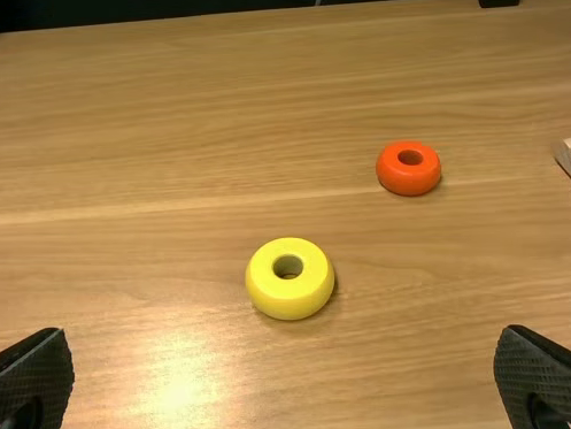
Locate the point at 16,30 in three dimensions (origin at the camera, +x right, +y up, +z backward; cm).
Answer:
(-35.9, 24.6, -58.1)

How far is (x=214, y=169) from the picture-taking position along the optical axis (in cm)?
33.6

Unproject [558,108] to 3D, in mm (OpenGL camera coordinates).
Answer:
(228, 88, -372)

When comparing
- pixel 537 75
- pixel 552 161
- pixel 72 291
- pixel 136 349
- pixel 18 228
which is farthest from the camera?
pixel 537 75

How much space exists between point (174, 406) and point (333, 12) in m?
0.49

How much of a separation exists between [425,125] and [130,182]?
236 millimetres

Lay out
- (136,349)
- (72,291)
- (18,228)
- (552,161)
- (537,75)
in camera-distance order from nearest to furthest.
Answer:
(136,349), (72,291), (18,228), (552,161), (537,75)

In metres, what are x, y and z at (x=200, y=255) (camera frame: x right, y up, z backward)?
(-0.052, -0.025, -0.277)

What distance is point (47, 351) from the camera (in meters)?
0.07

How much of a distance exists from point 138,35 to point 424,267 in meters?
0.44

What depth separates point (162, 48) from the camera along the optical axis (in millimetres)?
496

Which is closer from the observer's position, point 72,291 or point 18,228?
point 72,291

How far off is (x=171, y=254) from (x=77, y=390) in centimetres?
9.1

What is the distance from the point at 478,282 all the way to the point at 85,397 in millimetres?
213

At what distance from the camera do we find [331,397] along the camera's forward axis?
21.2 cm

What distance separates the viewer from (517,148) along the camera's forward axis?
33.6cm

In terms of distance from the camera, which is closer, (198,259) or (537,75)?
(198,259)

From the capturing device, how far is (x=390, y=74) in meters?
0.43

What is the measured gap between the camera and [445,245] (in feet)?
0.90

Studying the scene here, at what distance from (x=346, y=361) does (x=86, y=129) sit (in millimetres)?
299

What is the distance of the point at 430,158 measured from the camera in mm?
302

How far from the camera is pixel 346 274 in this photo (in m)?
0.26

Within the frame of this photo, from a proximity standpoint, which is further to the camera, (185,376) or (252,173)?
(252,173)
